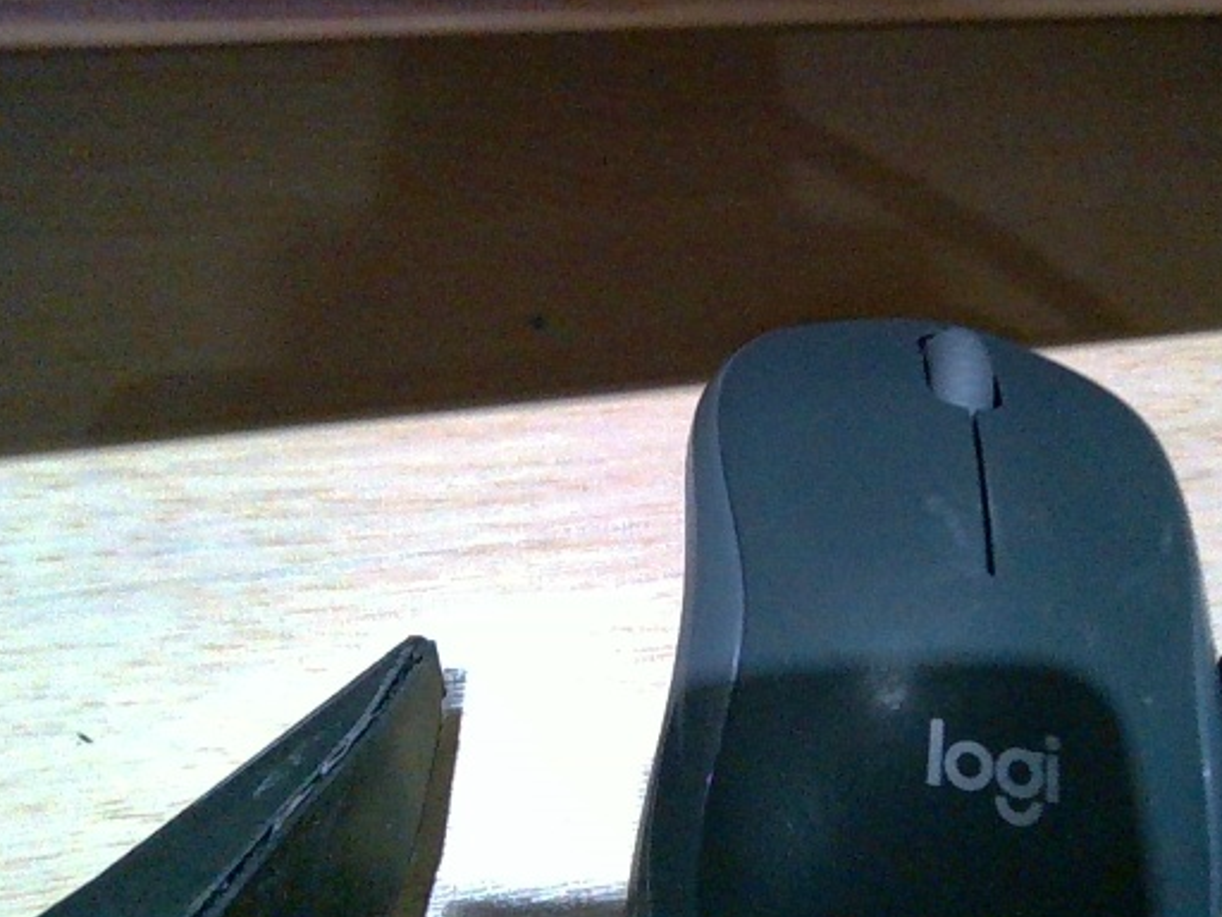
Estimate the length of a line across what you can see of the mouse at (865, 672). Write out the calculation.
Physical size: about 5.4 cm
Edges: (674, 672), (1216, 672)
Apparent size = 1216 - 674 = 542 px
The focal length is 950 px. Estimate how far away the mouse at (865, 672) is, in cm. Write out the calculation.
Depth = focal length * physical size / apparent size = 950 * 5.4 / 542 = 9.5 cm
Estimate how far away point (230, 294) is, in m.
0.13
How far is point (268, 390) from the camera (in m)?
0.12
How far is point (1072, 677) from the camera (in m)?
0.09
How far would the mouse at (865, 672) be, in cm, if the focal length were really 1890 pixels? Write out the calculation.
Depth = focal length * physical size / apparent size = 1890 * 5.4 / 542 = 18.8 cm
